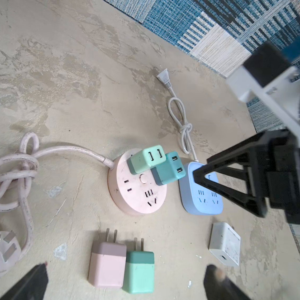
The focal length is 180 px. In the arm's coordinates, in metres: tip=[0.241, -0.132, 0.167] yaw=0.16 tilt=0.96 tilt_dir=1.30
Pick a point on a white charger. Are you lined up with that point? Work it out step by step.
White charger: at (225, 244)
Going straight down, the gripper lands at: (58, 240)
Gap right in the image ≈ 0.301 m
Gap up in the image ≈ -0.016 m
Image right, in the arm's axes = (cos(yaw), sin(yaw)) = (cos(0.16), sin(0.16)) = (0.987, 0.159)
Image up, in the arm's axes = (-sin(yaw), cos(yaw)) = (-0.159, 0.987)
Move = gap right · image right + gap up · image up = 0.301 · (0.987, 0.159) + (-0.016) · (-0.159, 0.987) = (0.300, 0.032) m
Goal = tip + move = (0.241, -0.132) + (0.300, 0.032) = (0.541, -0.100) m
Length of the move = √(0.300² + 0.032²) = 0.302 m
Lined up (within 0.02 m)? 0.302 ≥ 0.02, so no
